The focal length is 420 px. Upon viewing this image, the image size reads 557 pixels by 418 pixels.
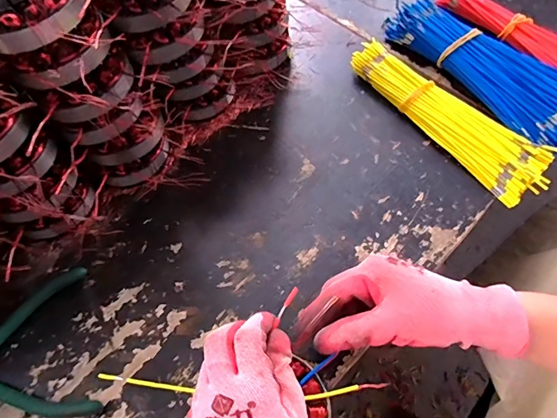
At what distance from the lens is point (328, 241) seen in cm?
40.5

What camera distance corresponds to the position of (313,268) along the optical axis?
15.36 inches

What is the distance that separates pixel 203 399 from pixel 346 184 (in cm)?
25.9

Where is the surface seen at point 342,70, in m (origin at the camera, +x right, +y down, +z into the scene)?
(0.077, -0.168, 0.518)

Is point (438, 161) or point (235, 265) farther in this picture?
point (438, 161)

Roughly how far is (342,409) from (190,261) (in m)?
0.60

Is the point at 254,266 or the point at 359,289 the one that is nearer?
the point at 359,289

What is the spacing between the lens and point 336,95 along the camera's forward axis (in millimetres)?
499

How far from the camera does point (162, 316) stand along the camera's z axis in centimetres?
37.3

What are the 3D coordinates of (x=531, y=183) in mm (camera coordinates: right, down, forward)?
(251, -24, 416)

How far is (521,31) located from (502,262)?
0.947ft

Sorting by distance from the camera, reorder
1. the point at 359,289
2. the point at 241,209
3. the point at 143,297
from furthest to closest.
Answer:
the point at 241,209
the point at 143,297
the point at 359,289

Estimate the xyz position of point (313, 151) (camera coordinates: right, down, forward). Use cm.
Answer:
(3.8, -6.2, 46.1)

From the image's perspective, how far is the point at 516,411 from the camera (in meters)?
0.42

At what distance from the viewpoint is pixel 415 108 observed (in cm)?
46.3

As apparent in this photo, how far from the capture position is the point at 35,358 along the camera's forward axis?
35.7 cm

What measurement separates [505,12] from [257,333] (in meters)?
0.51

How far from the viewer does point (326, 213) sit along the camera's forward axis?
422mm

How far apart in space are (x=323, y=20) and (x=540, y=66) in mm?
262

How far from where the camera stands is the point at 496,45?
1.588 ft

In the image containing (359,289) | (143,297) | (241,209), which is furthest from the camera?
(241,209)

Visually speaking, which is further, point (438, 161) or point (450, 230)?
point (438, 161)

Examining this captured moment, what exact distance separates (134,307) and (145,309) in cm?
1.1
